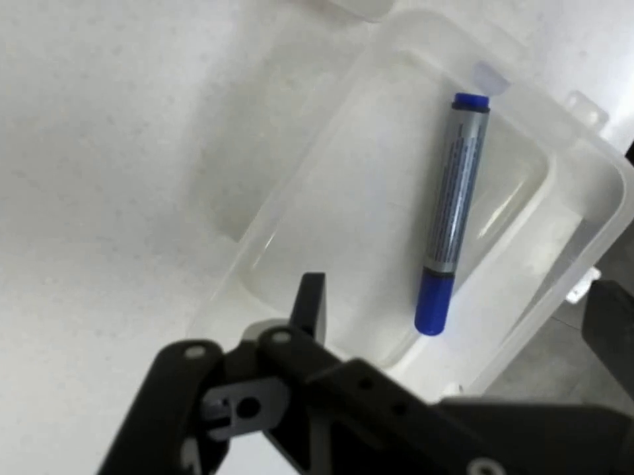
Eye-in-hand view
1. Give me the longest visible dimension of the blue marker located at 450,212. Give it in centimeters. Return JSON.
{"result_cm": 12.9}
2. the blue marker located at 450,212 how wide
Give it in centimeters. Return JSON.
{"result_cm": 1.7}
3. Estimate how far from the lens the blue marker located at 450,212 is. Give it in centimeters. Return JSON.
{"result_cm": 24.7}
